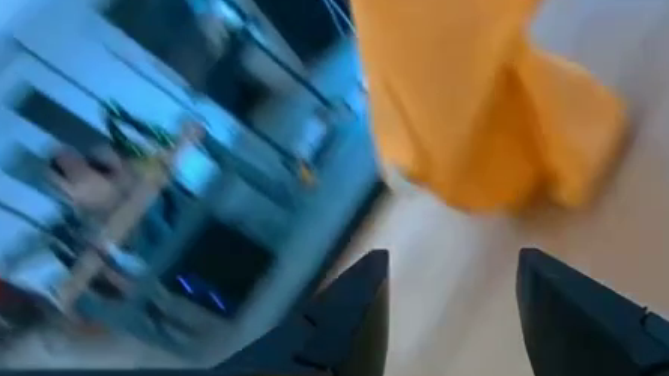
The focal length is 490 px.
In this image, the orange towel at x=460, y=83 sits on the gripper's right.
